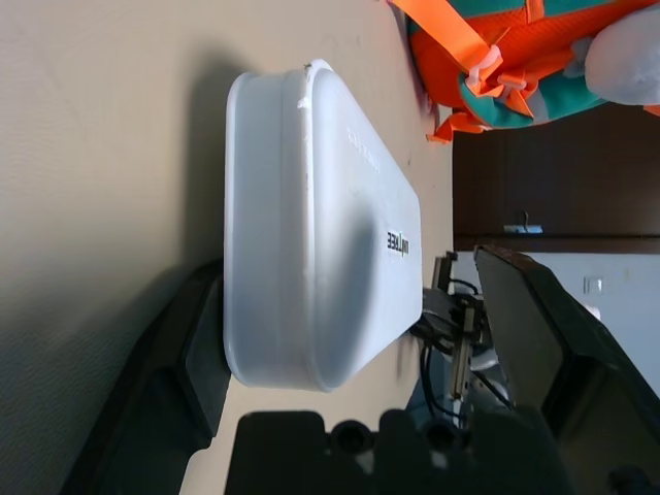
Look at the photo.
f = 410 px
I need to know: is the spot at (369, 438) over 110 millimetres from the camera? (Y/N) N
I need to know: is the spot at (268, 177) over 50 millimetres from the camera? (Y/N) Y
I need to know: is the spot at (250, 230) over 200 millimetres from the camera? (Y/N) N
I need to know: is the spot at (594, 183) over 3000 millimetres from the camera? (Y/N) N
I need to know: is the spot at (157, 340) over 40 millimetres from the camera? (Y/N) Y
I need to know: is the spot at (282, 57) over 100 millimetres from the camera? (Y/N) Y
